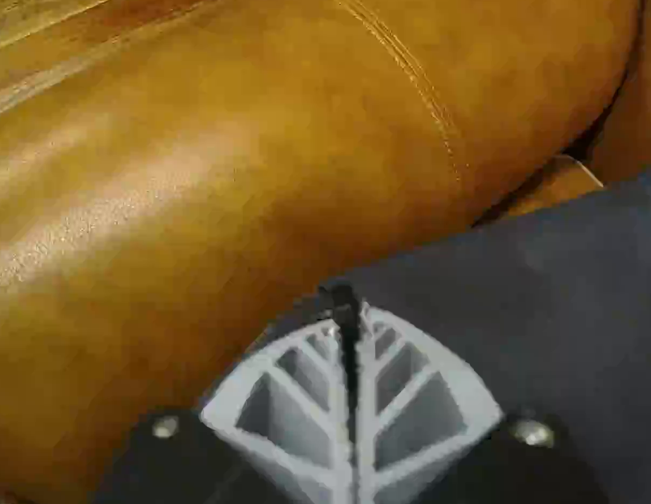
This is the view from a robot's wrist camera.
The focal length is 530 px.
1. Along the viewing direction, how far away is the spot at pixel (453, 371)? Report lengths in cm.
It's about 9.2 centimetres away.
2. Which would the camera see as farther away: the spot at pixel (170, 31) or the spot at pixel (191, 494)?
The spot at pixel (170, 31), it's more distant.
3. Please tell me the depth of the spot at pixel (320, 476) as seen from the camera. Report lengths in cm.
About 7.4 centimetres.
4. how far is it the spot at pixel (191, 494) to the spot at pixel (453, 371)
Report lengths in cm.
Around 4.6 centimetres, point to point.
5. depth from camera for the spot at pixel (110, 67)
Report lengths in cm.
Depth: 32.9 centimetres.
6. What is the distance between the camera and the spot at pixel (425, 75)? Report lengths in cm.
About 34.5 centimetres.
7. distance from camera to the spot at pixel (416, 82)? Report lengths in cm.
Its depth is about 34.1 centimetres.
